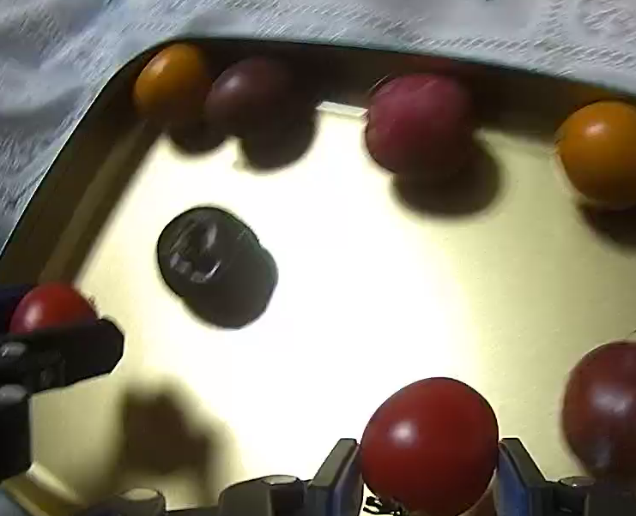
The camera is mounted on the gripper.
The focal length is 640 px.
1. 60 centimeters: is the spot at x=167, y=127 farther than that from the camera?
No.
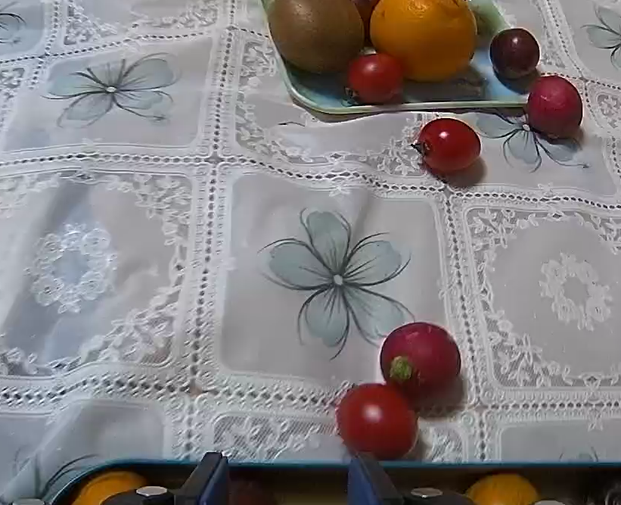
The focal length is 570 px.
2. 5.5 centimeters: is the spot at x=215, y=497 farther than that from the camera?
Yes.
